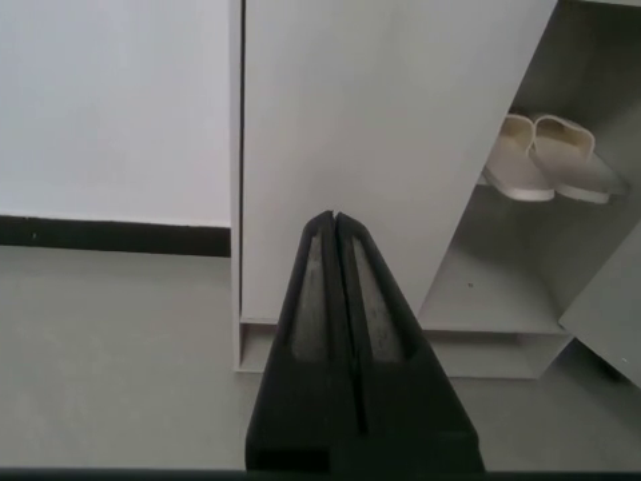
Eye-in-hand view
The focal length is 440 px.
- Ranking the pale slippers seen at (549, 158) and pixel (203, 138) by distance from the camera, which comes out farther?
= pixel (203, 138)
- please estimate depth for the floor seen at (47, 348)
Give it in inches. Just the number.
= 29.7
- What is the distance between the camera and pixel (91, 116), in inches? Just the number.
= 29.4
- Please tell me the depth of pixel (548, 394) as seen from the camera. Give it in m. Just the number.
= 0.838
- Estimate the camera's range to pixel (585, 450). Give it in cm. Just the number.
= 77.6
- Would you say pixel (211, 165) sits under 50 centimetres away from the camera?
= no
